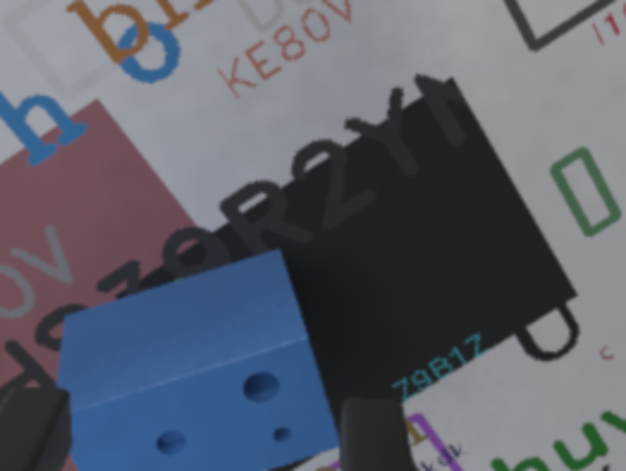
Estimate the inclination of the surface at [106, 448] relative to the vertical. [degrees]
~90 deg

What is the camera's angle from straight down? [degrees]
~28 deg

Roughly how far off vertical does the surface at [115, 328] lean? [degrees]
~0 deg

